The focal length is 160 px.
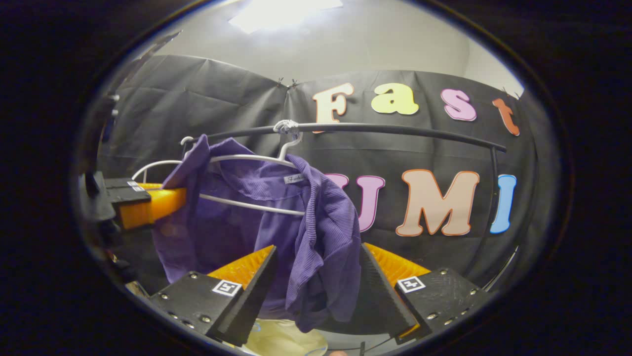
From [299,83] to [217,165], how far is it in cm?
116.6

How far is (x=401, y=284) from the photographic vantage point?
0.062 meters

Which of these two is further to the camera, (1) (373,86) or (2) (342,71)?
(2) (342,71)

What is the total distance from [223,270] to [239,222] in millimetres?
188

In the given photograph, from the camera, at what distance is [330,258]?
0.807 ft

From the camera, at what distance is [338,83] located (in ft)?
2.703

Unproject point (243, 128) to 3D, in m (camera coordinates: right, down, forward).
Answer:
(-0.415, -0.335, 0.761)

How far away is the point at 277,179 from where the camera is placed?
0.285 m

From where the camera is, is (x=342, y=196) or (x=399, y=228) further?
(x=399, y=228)

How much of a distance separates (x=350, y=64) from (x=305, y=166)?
1.177 metres

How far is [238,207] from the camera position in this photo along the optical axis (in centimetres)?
24.9

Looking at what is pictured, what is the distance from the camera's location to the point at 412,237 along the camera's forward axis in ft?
1.611

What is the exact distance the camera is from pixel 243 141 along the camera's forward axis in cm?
76.1

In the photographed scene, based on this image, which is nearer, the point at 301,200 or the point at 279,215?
the point at 279,215

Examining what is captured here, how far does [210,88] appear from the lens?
1.887ft

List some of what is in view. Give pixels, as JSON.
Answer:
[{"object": "shirt", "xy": [231, 233]}, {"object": "hamper", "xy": [284, 341]}]

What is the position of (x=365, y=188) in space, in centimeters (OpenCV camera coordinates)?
(20.1, 3.2, 63.7)

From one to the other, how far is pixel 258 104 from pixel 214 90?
1.054ft
